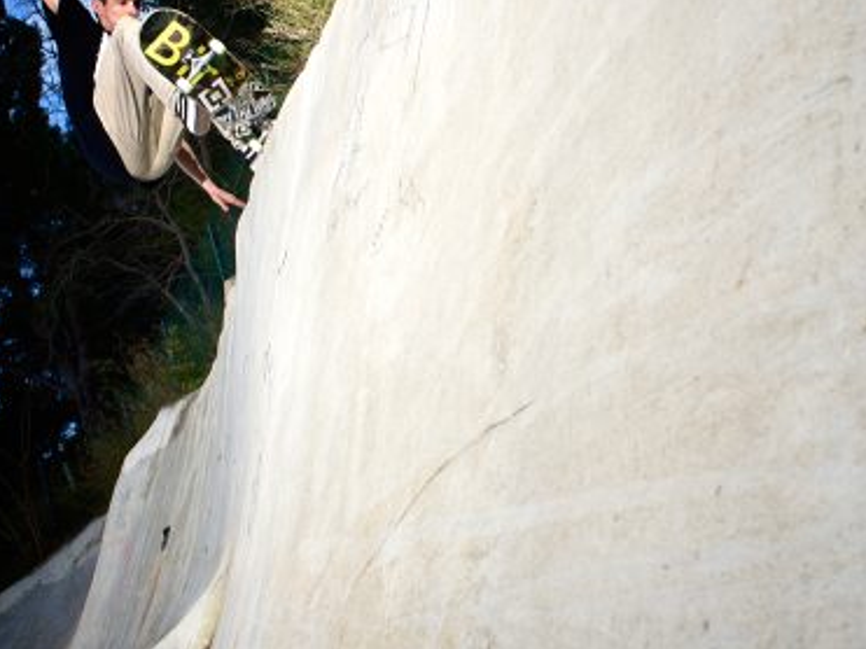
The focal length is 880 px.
[request] Judging by the image, how wide do you think the skateboard is? Use feet. Answer in JSON.
[reply] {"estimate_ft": 0.8}
[request] Tell me the distance from the camera to the skateboard. Use feet. Answer in JSON.
[reply] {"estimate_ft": 12.1}
